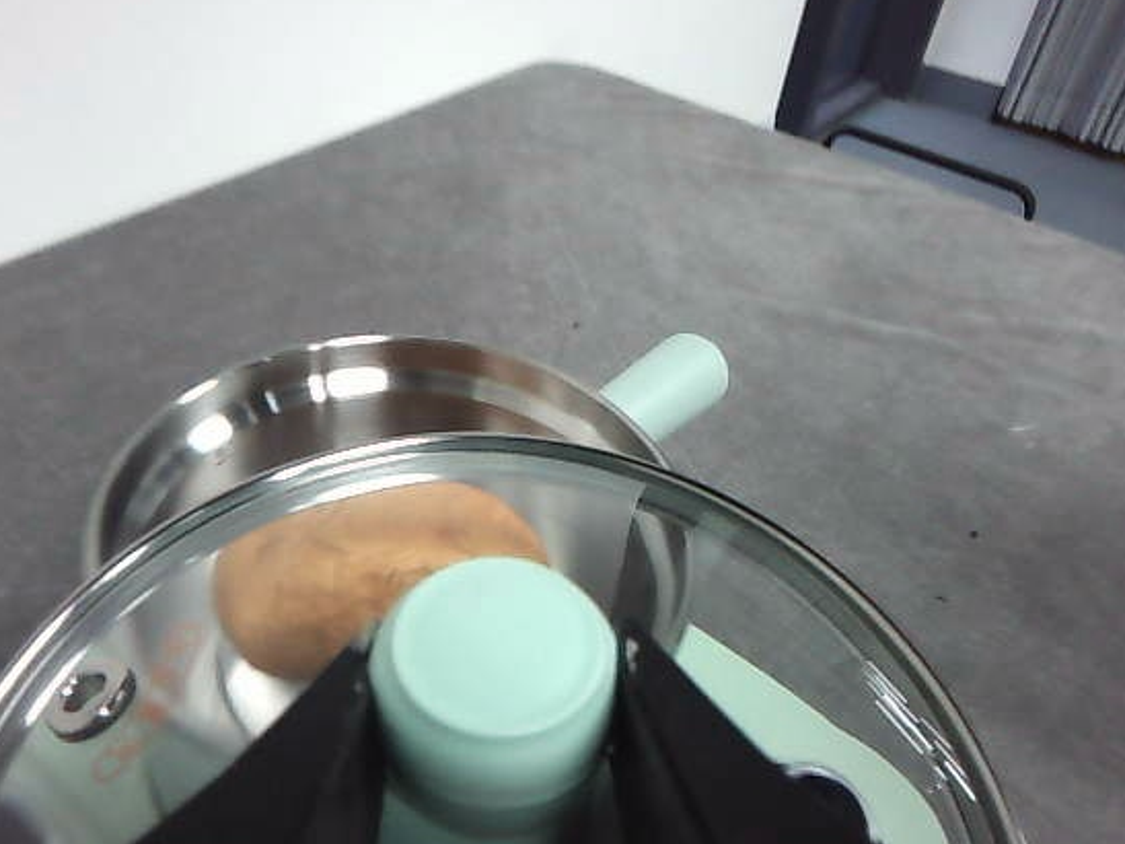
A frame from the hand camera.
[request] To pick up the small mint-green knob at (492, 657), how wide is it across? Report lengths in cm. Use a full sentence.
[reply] The physical width of the small mint-green knob at (492, 657) comes out to 2.6 centimetres.
